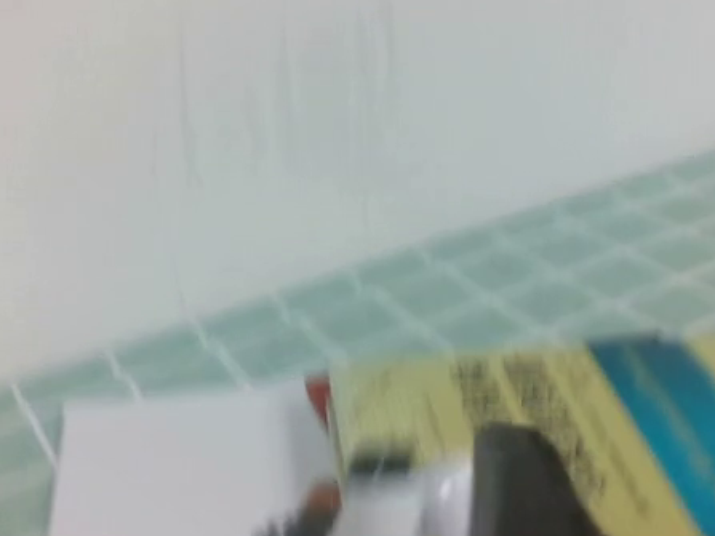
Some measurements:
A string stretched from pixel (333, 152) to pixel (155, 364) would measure 14.1 cm.
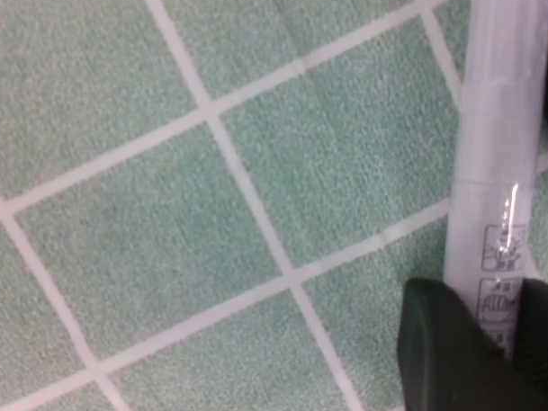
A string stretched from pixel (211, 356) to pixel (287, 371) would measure 1.5 cm.
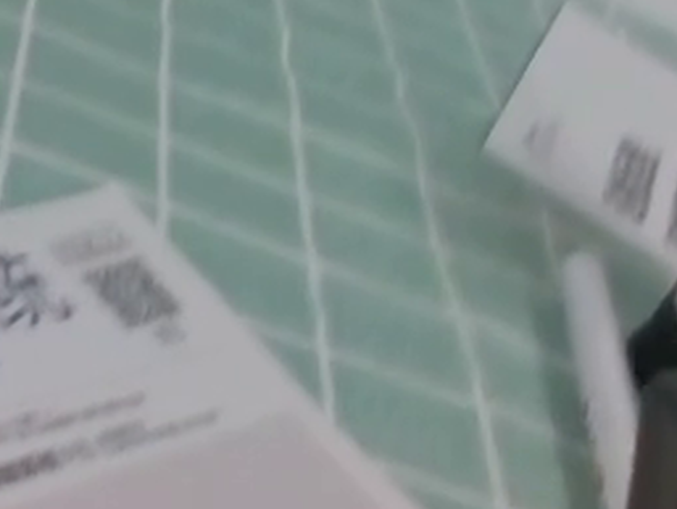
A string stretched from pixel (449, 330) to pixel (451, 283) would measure 2.9 cm.
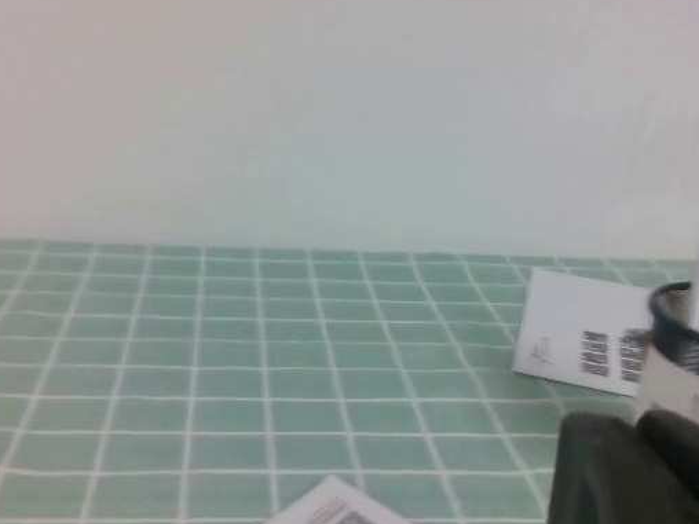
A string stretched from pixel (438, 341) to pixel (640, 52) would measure 31.8 cm.
